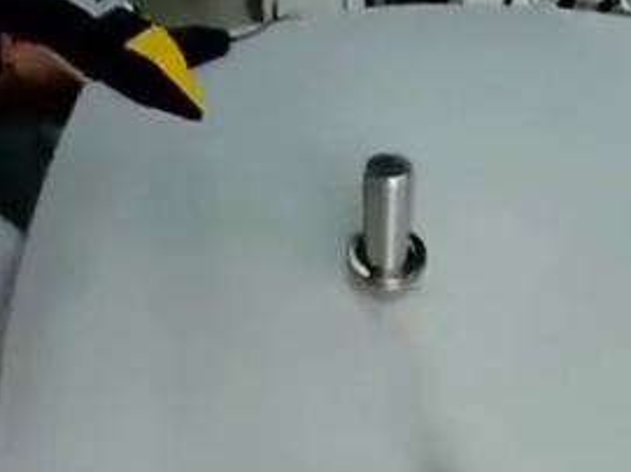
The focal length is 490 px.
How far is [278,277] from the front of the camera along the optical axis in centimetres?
24.2

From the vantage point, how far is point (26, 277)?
27.3 cm

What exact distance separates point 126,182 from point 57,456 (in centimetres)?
18.5

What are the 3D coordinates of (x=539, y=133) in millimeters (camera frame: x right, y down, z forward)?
(150, -78, 317)

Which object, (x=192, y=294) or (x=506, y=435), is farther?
(x=192, y=294)

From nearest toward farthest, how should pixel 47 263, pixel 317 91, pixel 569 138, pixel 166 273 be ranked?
pixel 166 273 → pixel 47 263 → pixel 569 138 → pixel 317 91

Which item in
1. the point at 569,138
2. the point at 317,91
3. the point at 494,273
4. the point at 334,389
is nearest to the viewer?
the point at 334,389

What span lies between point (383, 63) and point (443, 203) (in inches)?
7.27

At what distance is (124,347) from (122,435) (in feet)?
0.151

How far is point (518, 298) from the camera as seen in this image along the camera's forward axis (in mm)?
219

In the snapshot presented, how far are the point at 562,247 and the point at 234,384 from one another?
180 mm

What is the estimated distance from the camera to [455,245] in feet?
0.808

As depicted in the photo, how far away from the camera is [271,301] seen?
0.232 meters

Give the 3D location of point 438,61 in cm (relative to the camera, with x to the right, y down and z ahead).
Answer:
(9.7, -15.4, 40.0)

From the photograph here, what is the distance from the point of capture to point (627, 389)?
17.7 cm

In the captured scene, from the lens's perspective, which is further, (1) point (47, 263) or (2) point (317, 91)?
(2) point (317, 91)

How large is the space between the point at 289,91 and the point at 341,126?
0.069 meters

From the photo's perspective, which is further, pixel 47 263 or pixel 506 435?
pixel 47 263

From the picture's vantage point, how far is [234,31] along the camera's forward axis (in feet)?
1.615

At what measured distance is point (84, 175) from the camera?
0.337 metres

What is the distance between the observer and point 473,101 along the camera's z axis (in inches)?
13.79

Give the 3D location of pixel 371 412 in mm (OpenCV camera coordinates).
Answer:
(21, 70, 187)

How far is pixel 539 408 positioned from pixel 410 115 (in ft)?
0.736
